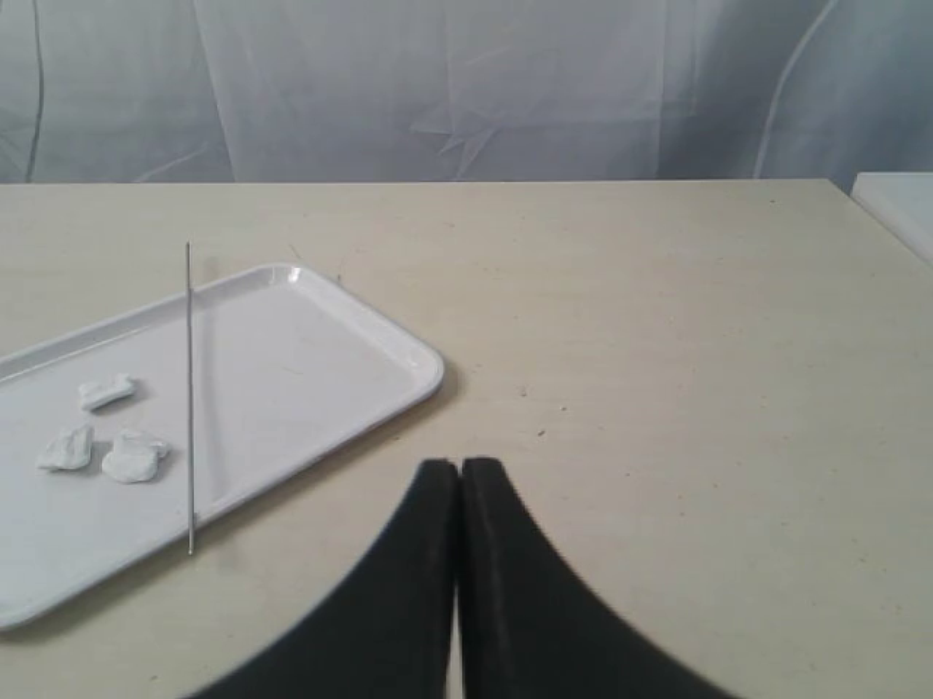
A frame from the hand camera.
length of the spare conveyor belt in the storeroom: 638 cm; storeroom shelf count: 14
State the lateral offset of the skewer at <190, 393> with respect to the gripper tips. Report lengths in centimeters.
15.3 cm to the left, more or less.

Looking at this photo, what's the depth of the skewer at <190, 393>? Report lengths in centimeters.
It's roughly 41.1 cm from the lens.

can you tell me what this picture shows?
a pale wooden table with a white tray on the left holding a few small white lumps and a thin stick, with dark gripper fingers at the bottom and a plastic sheet behind.

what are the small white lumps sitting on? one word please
tray

left/right distance from the fingertips to the tray at <334, 350>
Report lengths in centimeters.
Roughly 7.7 cm to the left.

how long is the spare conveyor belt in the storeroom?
638 cm

In this picture, how far from the camera is the tray at <334, 350>? Report lengths in centimeters.
44.7 cm from the camera.

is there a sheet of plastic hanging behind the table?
yes, there is

